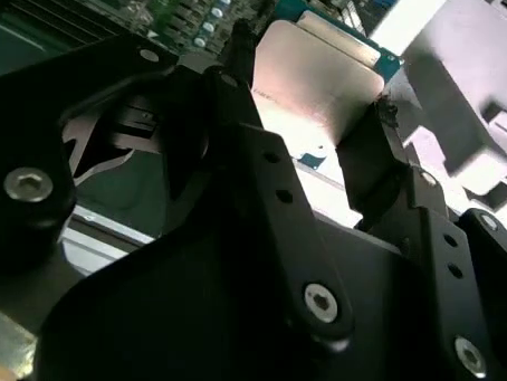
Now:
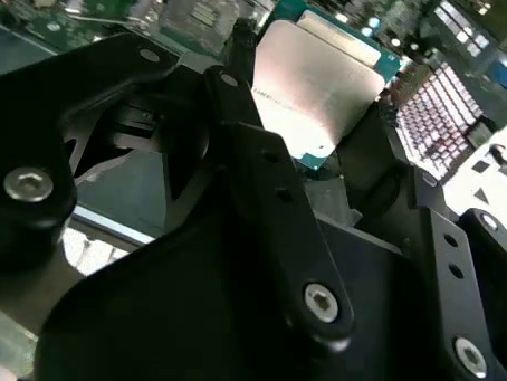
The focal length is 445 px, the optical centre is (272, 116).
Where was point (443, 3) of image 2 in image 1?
out of view
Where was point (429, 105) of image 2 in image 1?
hidden
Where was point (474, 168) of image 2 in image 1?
hidden
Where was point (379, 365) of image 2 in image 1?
on the gripper
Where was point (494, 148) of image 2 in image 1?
hidden
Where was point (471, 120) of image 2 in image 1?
hidden
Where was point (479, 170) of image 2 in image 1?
hidden
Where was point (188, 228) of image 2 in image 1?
on the gripper
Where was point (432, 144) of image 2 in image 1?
hidden
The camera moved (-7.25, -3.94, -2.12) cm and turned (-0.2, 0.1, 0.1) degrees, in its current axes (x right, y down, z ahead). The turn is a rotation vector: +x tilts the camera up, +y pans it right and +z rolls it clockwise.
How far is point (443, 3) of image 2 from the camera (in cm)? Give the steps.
Match in image 1: out of view, so can't triangulate
Estimated depth ≈ 31.9 cm
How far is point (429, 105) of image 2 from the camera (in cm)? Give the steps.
Match in image 1: hidden, so can't triangulate
Estimated depth ≈ 31.1 cm
